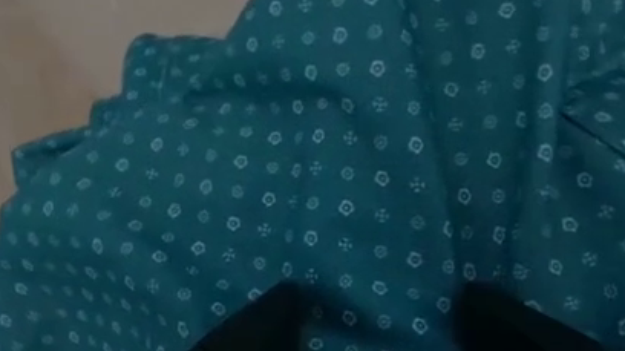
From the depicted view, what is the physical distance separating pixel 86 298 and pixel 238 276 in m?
0.05

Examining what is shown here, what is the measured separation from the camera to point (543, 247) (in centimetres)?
10.2

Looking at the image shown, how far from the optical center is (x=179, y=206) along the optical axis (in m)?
0.13

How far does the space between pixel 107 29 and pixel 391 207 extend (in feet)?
0.54

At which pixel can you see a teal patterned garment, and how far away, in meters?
[422, 137], 0.112 meters

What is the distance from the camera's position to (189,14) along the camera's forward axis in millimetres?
211

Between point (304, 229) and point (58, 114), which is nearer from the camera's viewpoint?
point (304, 229)

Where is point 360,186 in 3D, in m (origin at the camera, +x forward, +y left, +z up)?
(0.114, -0.011, -0.003)

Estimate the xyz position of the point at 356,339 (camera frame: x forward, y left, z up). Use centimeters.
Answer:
(10.3, -0.9, -3.5)

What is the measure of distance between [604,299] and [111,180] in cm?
12.4

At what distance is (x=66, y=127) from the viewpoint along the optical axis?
0.22 m

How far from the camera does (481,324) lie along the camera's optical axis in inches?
3.49

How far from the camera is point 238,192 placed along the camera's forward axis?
0.13 metres

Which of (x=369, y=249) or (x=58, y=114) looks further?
(x=58, y=114)

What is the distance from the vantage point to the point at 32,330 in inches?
5.57

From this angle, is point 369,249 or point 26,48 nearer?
point 369,249

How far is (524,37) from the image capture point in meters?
0.11
